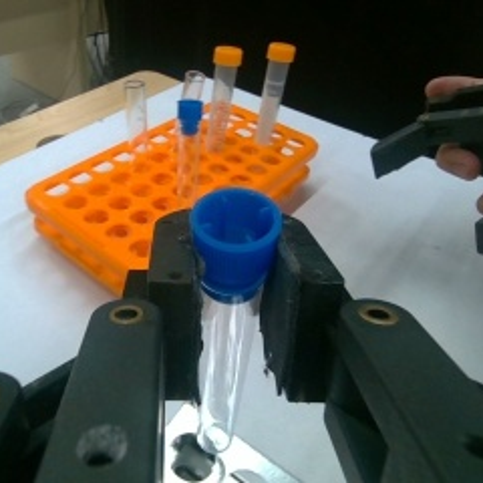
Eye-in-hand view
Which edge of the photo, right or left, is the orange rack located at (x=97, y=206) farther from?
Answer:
Right
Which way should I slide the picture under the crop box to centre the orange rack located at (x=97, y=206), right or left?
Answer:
Right
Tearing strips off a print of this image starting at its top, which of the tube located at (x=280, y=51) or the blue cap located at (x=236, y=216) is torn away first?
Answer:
The tube
